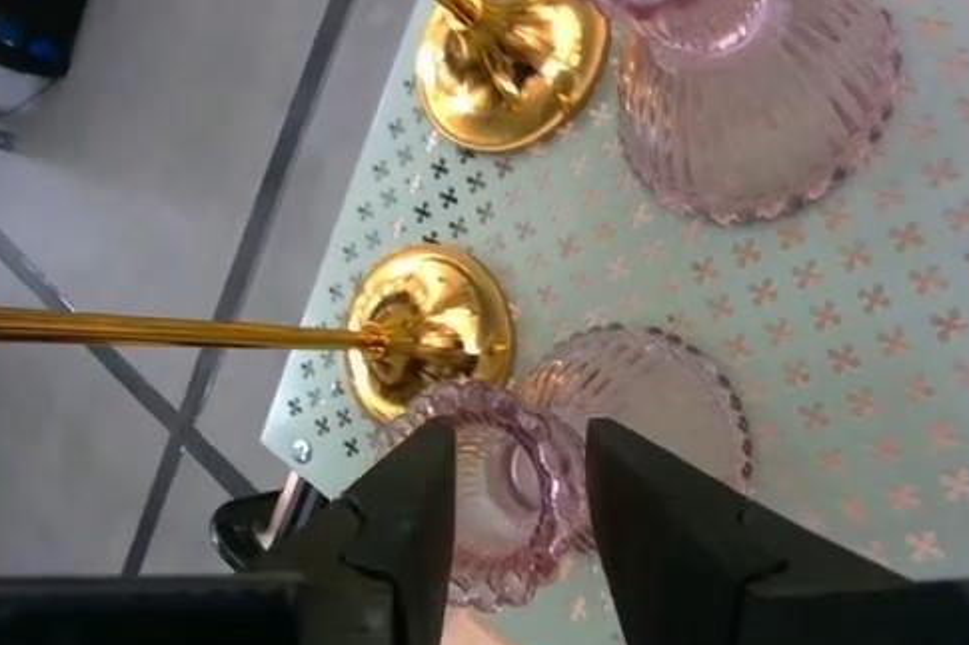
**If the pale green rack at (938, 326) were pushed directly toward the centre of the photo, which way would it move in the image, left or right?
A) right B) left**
B) left

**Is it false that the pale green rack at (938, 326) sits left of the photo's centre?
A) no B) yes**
B) yes

